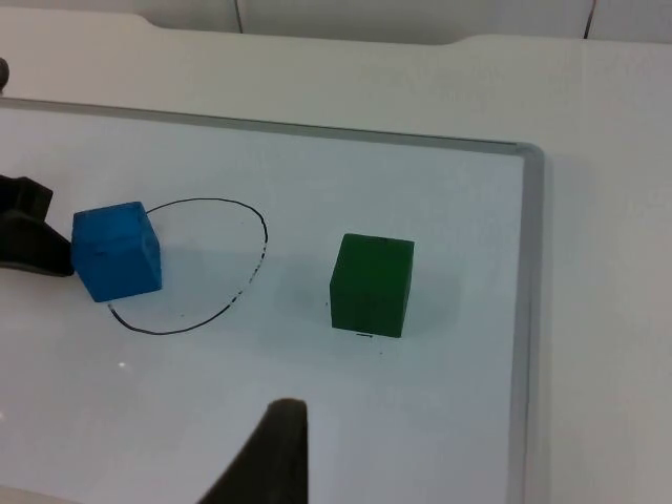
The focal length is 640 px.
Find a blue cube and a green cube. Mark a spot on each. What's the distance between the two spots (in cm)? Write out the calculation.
Blue cube: at (116, 242), depth ≈ 44.3 cm
Green cube: at (370, 286), depth ≈ 40.8 cm
Gap across the image ≈ 17.6 cm
Depth gap = 44.3 - 40.8 = 3.5 cm
Straight-line distance = sqrt(gap across the image^2 + depth gap^2) = sqrt(17.6^2 + 3.5^2) = 17.9 cm
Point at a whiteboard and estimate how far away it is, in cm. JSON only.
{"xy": [118, 415], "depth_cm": 41.5}
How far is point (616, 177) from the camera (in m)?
0.539
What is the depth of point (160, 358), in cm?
44.3
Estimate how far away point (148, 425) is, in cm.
41.0
